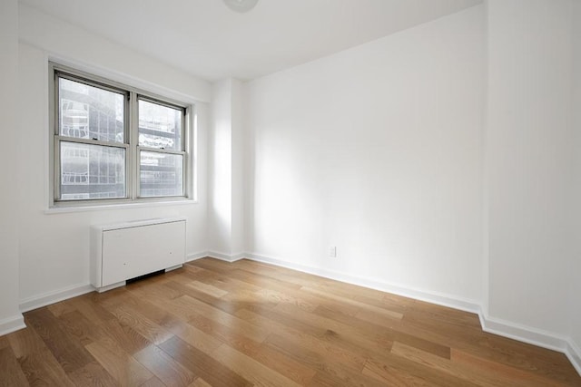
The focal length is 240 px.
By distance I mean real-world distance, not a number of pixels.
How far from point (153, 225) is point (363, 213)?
2515mm

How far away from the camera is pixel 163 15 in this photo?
7.44 feet

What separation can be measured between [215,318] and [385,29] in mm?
3180

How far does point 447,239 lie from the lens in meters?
2.25

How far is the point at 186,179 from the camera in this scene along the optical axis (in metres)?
3.73

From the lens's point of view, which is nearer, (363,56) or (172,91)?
(363,56)

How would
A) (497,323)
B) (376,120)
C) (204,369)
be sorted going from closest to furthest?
(204,369) < (497,323) < (376,120)

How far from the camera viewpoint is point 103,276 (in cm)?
249

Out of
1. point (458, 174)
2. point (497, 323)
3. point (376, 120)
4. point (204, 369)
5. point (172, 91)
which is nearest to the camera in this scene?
point (204, 369)

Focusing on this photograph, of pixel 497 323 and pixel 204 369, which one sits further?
pixel 497 323

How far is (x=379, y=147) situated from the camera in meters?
2.59

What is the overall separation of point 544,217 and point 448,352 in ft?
3.82

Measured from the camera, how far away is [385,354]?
5.29ft

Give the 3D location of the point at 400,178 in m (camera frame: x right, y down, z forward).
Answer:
(1.14, -0.15, 2.47)

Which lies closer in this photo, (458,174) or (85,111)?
(458,174)

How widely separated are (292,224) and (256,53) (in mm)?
2196

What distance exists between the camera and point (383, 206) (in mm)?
2578

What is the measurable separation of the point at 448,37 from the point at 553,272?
6.90ft

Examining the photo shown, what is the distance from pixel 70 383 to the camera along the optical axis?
53.6 inches

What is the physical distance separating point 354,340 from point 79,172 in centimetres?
319

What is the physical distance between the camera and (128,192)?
303cm

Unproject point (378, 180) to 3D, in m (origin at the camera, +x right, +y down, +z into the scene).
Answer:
(0.95, -0.14, 2.60)

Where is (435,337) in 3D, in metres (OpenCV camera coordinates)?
(1.08, 1.08, 1.80)
